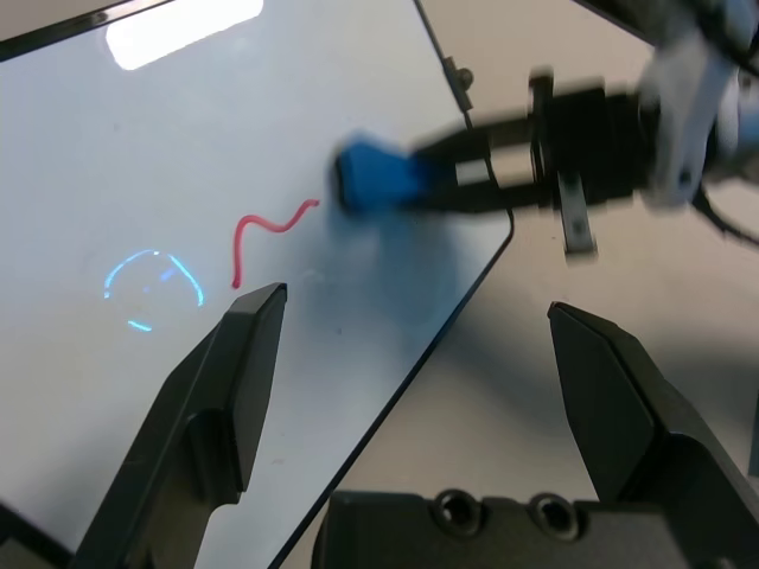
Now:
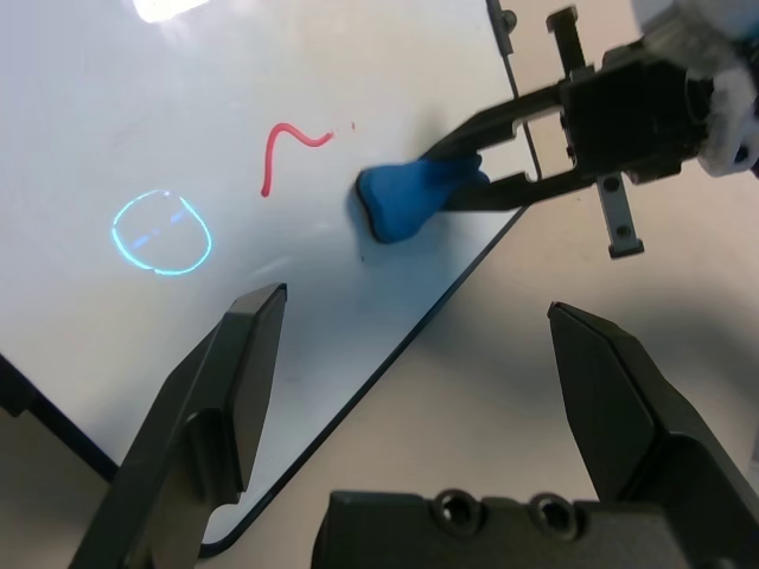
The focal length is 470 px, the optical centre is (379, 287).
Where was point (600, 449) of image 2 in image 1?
on the gripper
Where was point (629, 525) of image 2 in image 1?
on the gripper
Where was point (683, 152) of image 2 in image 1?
moved
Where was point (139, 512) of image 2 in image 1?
on the gripper
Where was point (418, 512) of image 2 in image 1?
on the gripper
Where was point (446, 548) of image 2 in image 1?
on the gripper
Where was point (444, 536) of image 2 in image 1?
on the gripper
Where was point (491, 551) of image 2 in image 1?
on the gripper
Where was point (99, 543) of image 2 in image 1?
on the gripper
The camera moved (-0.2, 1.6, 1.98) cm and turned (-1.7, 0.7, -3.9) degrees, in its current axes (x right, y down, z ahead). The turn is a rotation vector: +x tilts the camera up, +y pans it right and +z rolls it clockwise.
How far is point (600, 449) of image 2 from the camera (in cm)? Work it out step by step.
In image 1: it moves with the camera, so can't triangulate
Depth ≈ 9.6 cm
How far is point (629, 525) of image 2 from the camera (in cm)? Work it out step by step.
In image 1: it moves with the camera, so can't triangulate
Depth ≈ 6.0 cm
